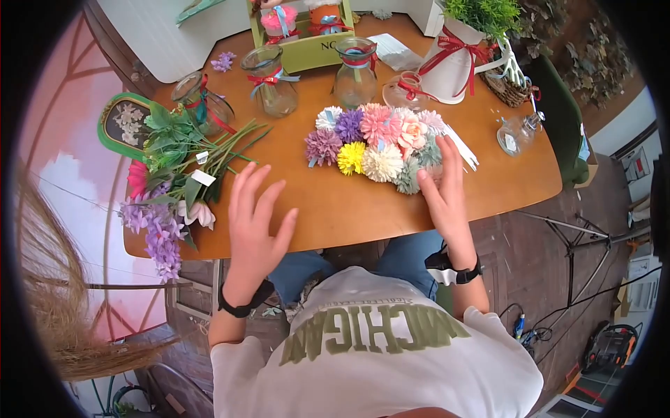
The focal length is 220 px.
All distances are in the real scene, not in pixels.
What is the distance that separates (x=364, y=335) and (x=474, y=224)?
1.152 meters

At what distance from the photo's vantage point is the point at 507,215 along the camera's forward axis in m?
1.074

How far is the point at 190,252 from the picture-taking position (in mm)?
321

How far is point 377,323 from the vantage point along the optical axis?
239 millimetres

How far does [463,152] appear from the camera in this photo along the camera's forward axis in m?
0.369

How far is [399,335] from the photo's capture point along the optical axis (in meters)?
0.215

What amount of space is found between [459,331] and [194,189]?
0.440m

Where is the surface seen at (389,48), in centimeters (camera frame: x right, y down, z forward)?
(12.3, -41.8, 43.2)

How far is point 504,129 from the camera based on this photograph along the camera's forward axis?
1.203ft

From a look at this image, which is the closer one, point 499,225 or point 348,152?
point 348,152

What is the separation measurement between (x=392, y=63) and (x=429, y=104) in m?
0.142

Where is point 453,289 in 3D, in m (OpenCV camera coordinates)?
(0.223, 0.164, 0.365)

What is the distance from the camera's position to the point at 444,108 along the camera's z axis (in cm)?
40.6

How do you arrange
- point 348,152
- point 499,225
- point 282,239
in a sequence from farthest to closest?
point 499,225
point 348,152
point 282,239

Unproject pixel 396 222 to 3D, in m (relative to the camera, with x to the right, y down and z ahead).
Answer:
(0.090, 0.024, 0.351)

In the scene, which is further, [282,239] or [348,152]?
[348,152]

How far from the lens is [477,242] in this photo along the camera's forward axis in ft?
3.545

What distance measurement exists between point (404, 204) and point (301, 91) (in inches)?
12.57

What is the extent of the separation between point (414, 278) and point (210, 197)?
531 millimetres

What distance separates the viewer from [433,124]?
338mm

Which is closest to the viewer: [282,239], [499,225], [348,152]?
[282,239]

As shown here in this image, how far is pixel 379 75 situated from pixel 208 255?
0.532m
